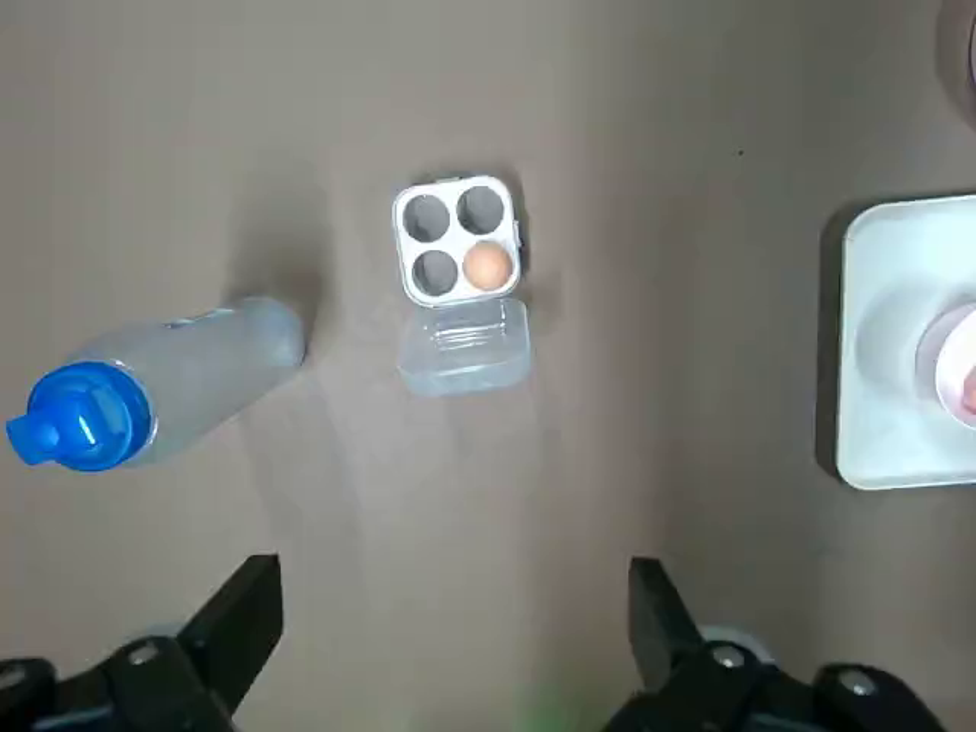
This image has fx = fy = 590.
is the egg holder at pixel [465, 343] thinner than 4 cm across
1. Yes 2. No
Answer: 2
